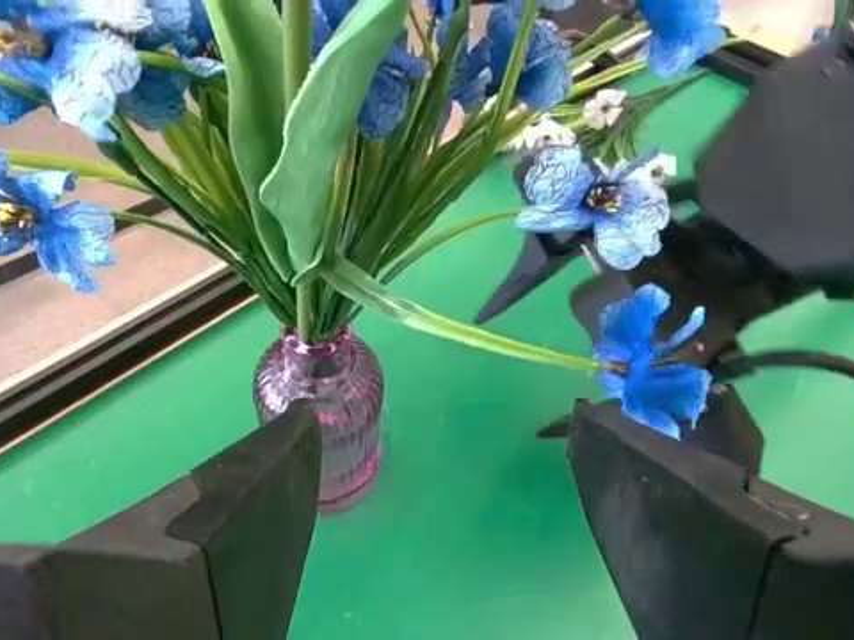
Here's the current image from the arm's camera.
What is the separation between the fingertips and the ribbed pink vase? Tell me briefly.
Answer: Roughly 0.134 m.
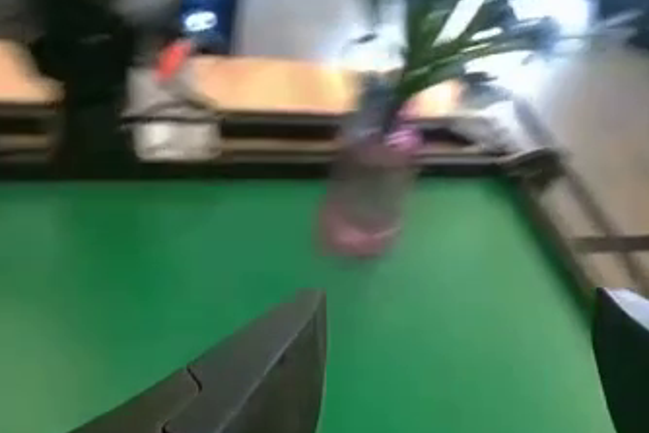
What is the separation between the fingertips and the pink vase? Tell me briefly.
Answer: Roughly 0.346 m.
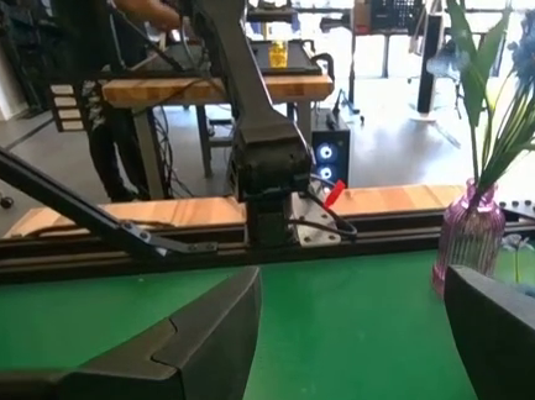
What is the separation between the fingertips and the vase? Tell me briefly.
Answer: Roughly 0.312 m.
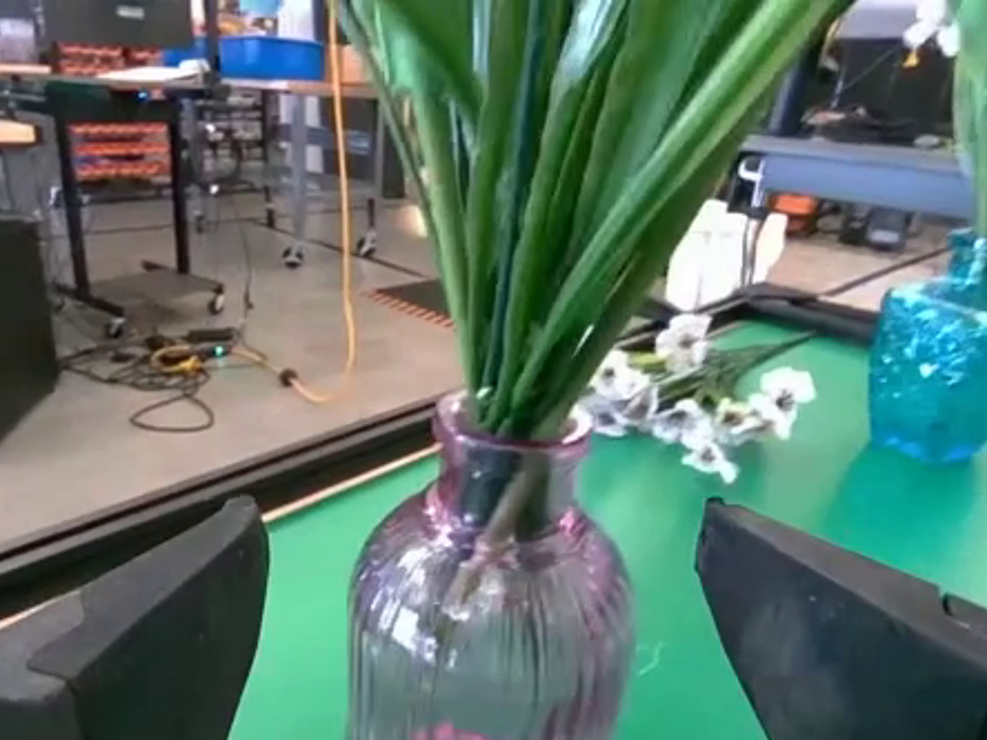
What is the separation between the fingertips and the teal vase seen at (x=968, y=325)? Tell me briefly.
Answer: Roughly 0.384 m.
